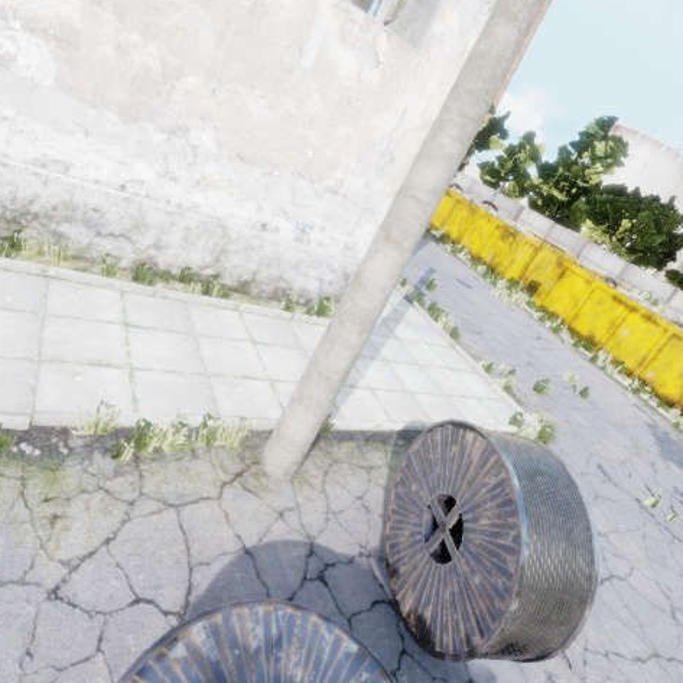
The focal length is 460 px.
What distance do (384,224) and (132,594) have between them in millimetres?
3848

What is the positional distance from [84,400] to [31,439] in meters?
0.75

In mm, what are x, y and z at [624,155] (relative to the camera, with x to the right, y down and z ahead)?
(19554, -12904, 30298)

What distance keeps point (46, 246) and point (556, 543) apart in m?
7.83

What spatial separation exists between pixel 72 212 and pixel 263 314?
3.50m

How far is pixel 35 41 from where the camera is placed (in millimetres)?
5864

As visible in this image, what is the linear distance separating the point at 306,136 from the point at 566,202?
96.6 feet

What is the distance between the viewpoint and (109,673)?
349 centimetres

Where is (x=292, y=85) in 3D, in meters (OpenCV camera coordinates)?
(-0.79, -4.20, 7.35)

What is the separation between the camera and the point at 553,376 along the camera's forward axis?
13947 mm

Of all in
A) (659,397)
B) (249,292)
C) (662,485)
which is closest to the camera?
(249,292)

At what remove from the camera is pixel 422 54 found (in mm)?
7926

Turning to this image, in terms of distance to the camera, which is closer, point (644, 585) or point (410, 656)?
point (410, 656)

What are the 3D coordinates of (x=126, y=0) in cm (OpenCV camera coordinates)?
(-283, -451, 594)

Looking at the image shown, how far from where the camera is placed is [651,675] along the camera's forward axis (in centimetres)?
565

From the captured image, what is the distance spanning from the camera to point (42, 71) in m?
6.08

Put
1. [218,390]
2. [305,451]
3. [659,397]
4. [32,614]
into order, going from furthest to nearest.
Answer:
[659,397], [218,390], [305,451], [32,614]

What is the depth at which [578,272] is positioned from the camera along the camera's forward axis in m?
20.3

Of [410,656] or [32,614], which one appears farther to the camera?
[410,656]

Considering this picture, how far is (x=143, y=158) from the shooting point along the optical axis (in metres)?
7.16

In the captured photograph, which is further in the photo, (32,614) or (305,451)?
(305,451)

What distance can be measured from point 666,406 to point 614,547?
480 inches

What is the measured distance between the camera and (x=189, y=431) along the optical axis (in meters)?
5.70
